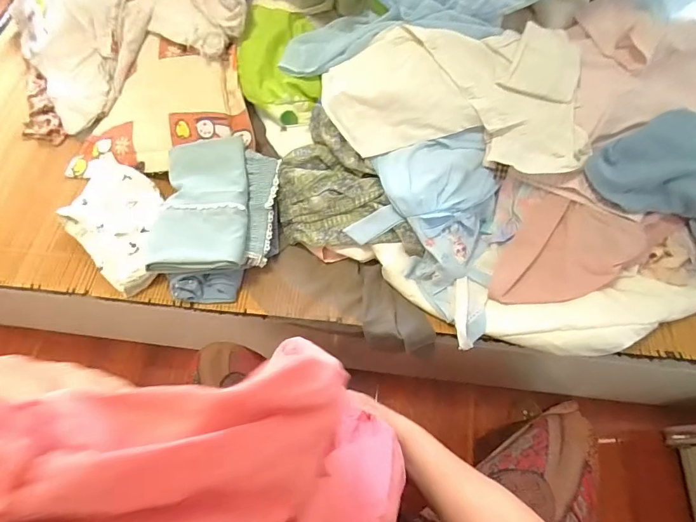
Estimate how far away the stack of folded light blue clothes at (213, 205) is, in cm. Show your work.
Edges: (211, 139), (211, 270)
True size ≈ 23.5 cm
Apparent size = 270 - 139 = 131 px
Focal length ≈ 400 px
Depth = focal length * true size / apparent size = 400 * 23.5 / 131 = 71.8 cm
